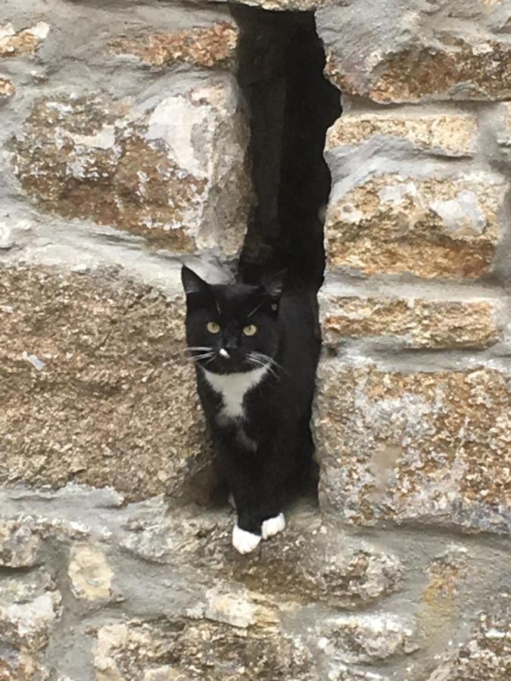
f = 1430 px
Width-wise, the black cat comes in at 0.13 m.
The maximum extent of the rough stone at <277, 560> is roughly 0.32 m.
At its longest, the brown stone block at <143, 165> measures roughly 0.27 m.
